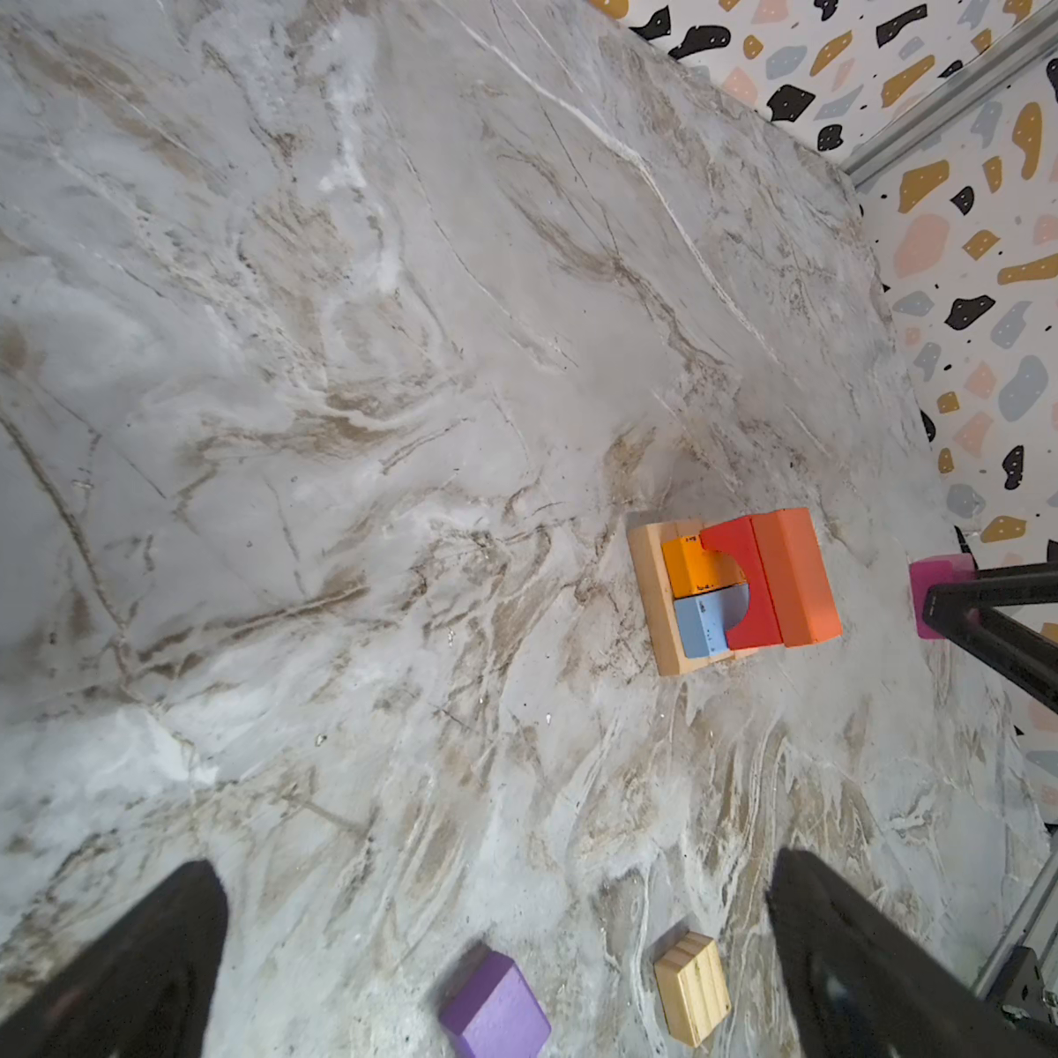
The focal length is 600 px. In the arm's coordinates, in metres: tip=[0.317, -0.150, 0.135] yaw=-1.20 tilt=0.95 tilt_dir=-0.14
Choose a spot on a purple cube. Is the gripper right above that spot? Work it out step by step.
Purple cube: pixel (496, 1023)
Where the gripper would land: (272, 832)
Gap right in the image ~ 0.078 m
Gap up in the image ~ -0.061 m
Image right, in the arm's axes = (cos(yaw), sin(yaw)) = (cos(-1.20), sin(-1.20)) = (0.362, -0.932)
Image up, in the arm's axes = (-sin(yaw), cos(yaw)) = (0.932, 0.362)
Move = gap right * image right + gap up * image up = 0.078 * (0.362, -0.932) + (-0.061) * (0.932, 0.362) = (-0.029, -0.095) m
New position = tip + move = (0.317, -0.150) + (-0.029, -0.095) = (0.288, -0.245) m
Length of the move = sqrt((-0.029)**2 + (-0.095)**2) = 0.099 m
Lined up (within 0.02 m)? 0.099 >= 0.02, so no
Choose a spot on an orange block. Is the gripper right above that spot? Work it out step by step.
Orange block: pixel (802, 597)
Where the gripper would land: (272, 832)
Gap right in the image ~ 0.205 m
Gap up in the image ~ 0.086 m
Image right, in the arm's axes = (cos(yaw), sin(yaw)) = (cos(-1.20), sin(-1.20)) = (0.362, -0.932)
Image up, in the arm's axes = (-sin(yaw), cos(yaw)) = (0.932, 0.362)
Move = gap right * image right + gap up * image up = 0.205 * (0.362, -0.932) + 0.086 * (0.932, 0.362) = (0.154, -0.160) m
New position = tip + move = (0.317, -0.150) + (0.154, -0.160) = (0.471, -0.310) m
Length of the move = sqrt(0.154**2 + (-0.160)**2) = 0.222 m
Lined up (within 0.02 m)? 0.222 >= 0.02, so no
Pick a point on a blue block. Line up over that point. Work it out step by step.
Blue block: pixel (714, 611)
Where the gripper would land: (272, 832)
Gap right in the image ~ 0.198 m
Gap up in the image ~ 0.088 m
Image right, in the arm's axes = (cos(yaw), sin(yaw)) = (cos(-1.20), sin(-1.20)) = (0.362, -0.932)
Image up, in the arm's axes = (-sin(yaw), cos(yaw)) = (0.932, 0.362)
Move = gap right * image right + gap up * image up = 0.198 * (0.362, -0.932) + 0.088 * (0.932, 0.362) = (0.154, -0.153) m
New position = tip + move = (0.317, -0.150) + (0.154, -0.153) = (0.471, -0.303) m
Length of the move = sqrt(0.154**2 + (-0.153)**2) = 0.217 m
Lined up already (within 0.02 m)? 0.217 >= 0.02, so no
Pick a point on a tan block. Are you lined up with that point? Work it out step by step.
Tan block: pixel (690, 967)
Where the gripper would land: (272, 832)
Gap right in the image ~ 0.185 m
Gap up in the image ~ -0.061 m
Image right, in the arm's axes = (cos(yaw), sin(yaw)) = (cos(-1.20), sin(-1.20)) = (0.362, -0.932)
Image up, in the arm's axes = (-sin(yaw), cos(yaw)) = (0.932, 0.362)
Move = gap right * image right + gap up * image up = 0.185 * (0.362, -0.932) + (-0.061) * (0.932, 0.362) = (0.010, -0.195) m
New position = tip + move = (0.317, -0.150) + (0.010, -0.195) = (0.327, -0.345) m
Length of the move = sqrt(0.010**2 + (-0.195)**2) = 0.195 m
Lined up (within 0.02 m)? 0.195 >= 0.02, so no
